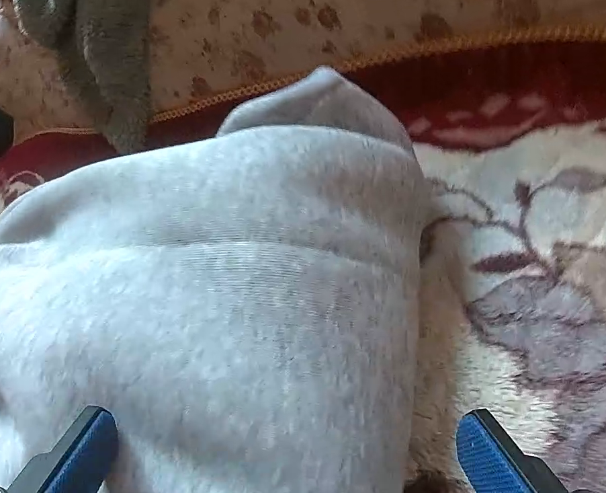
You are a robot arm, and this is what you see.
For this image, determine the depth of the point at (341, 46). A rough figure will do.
The distance from the camera to the point at (341, 46) is 33 centimetres.
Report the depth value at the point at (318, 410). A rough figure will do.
The point at (318, 410) is at a depth of 10 centimetres.
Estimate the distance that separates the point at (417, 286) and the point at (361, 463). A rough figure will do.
The straight-line distance between the point at (417, 286) and the point at (361, 463) is 7 centimetres.
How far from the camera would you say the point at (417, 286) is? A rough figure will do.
Relative to the camera, the point at (417, 286) sits at a depth of 15 centimetres.
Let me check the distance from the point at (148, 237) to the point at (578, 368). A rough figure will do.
Going straight from the point at (148, 237) to the point at (578, 368) covers 16 centimetres.
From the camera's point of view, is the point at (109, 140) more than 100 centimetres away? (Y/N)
N
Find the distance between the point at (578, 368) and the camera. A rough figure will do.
The distance from the camera to the point at (578, 368) is 12 centimetres.
